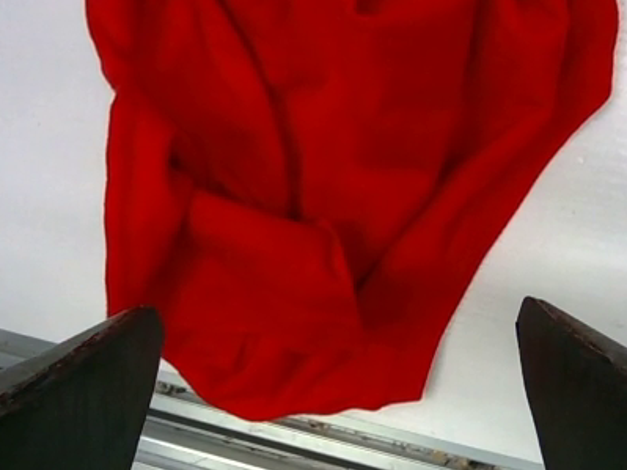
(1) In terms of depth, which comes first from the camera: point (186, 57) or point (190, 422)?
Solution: Point (186, 57)
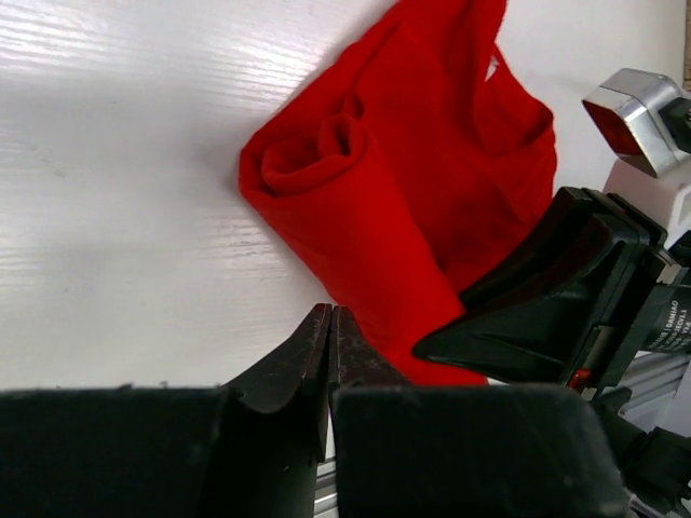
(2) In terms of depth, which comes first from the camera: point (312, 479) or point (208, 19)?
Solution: Point (312, 479)
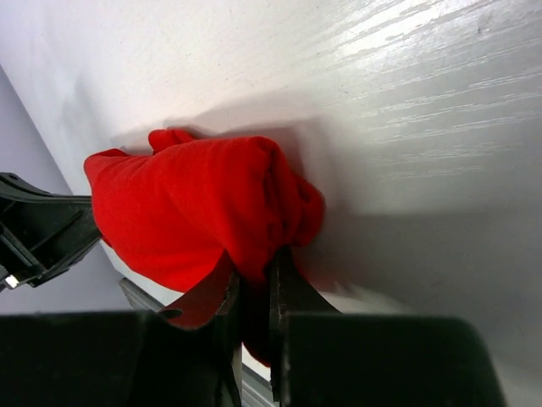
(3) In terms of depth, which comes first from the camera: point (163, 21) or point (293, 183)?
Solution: Point (293, 183)
